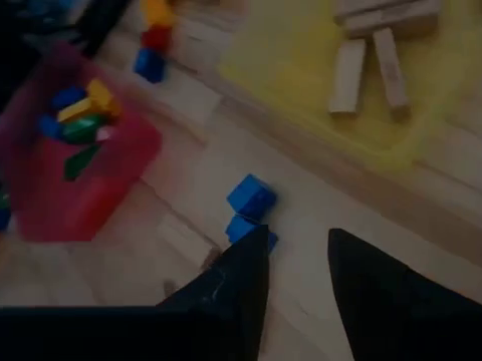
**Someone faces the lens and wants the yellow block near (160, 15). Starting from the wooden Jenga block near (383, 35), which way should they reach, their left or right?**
right

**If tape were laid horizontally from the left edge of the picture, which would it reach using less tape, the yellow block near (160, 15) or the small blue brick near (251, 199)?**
the yellow block

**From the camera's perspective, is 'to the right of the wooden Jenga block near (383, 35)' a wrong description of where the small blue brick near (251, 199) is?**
yes

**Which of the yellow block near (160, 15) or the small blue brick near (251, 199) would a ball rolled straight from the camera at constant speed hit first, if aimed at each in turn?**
the small blue brick

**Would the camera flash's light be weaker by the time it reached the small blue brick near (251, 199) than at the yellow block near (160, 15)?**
no

